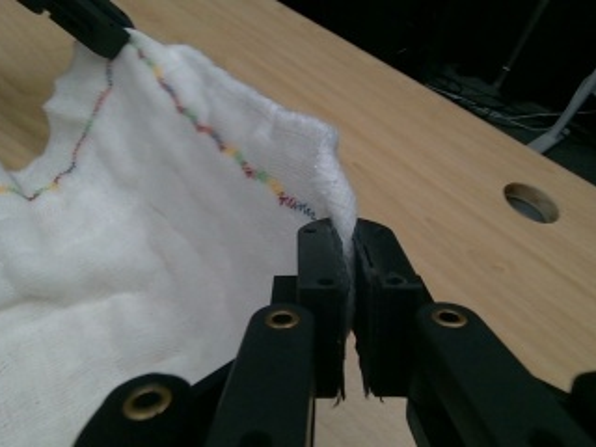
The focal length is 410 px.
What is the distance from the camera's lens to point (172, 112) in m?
0.217

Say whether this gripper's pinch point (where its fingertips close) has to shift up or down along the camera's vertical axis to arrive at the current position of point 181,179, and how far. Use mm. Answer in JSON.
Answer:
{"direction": "up", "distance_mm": 30}

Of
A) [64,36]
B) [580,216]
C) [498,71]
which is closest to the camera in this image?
[580,216]

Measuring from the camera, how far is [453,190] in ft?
1.105

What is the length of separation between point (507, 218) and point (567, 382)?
0.135 m

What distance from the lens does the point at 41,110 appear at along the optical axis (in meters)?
0.316

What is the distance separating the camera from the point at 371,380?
0.079 m

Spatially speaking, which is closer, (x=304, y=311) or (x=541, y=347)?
(x=304, y=311)

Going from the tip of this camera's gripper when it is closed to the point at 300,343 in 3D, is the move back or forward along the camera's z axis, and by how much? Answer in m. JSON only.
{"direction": "back", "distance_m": 0.050}

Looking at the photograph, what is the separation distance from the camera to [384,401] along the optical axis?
207mm

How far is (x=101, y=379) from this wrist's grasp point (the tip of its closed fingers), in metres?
0.147

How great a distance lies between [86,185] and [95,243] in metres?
0.048

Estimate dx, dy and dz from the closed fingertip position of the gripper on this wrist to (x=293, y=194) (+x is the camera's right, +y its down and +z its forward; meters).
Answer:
(-0.013, -0.017, 0.041)

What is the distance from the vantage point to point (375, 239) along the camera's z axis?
0.096 m

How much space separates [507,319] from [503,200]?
0.125 meters

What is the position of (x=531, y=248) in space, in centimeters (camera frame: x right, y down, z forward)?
(17.9, 1.9, 30.4)

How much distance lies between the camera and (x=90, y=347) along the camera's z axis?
0.200 m

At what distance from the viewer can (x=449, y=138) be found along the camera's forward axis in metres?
0.393

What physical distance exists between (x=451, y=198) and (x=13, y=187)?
0.311 meters

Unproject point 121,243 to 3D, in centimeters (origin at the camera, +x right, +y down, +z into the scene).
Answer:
(-10.1, 1.1, 23.5)

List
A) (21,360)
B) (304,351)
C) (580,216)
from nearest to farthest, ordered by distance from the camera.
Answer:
(304,351) → (21,360) → (580,216)

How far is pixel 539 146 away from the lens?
1.693 metres

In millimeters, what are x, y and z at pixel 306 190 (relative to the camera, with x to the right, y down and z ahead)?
(3, -12, 145)

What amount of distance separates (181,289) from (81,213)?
3.41 inches

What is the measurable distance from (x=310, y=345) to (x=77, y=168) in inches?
10.18

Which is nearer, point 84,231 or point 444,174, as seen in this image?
point 84,231

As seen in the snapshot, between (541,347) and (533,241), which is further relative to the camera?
(533,241)
